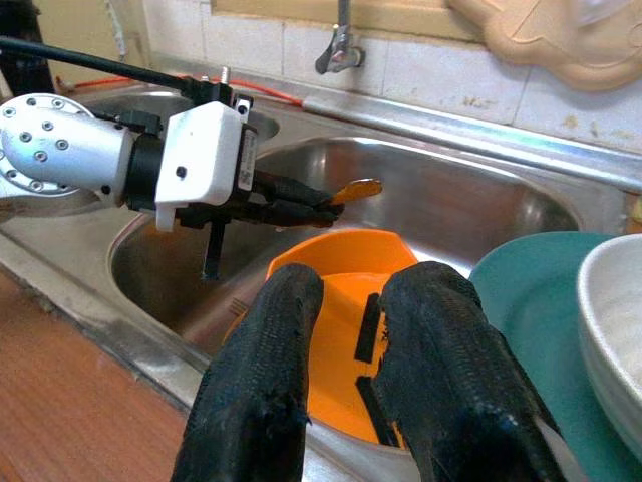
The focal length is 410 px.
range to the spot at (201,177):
7.3 inches.
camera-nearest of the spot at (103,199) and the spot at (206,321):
The spot at (103,199).
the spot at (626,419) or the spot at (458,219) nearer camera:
The spot at (626,419).
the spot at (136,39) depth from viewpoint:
30.7 inches.
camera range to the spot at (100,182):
8.8 inches.
